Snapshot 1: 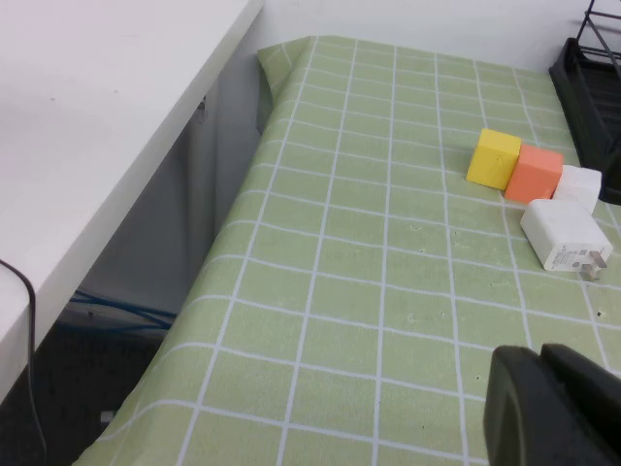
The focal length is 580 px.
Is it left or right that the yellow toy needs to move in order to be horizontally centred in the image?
left

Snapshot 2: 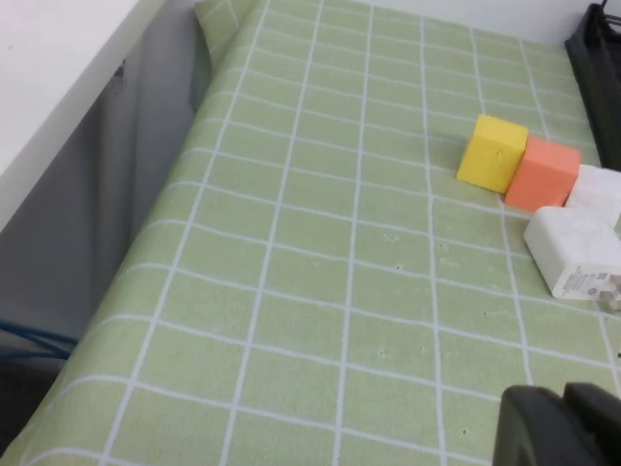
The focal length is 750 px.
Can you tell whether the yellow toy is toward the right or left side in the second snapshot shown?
right

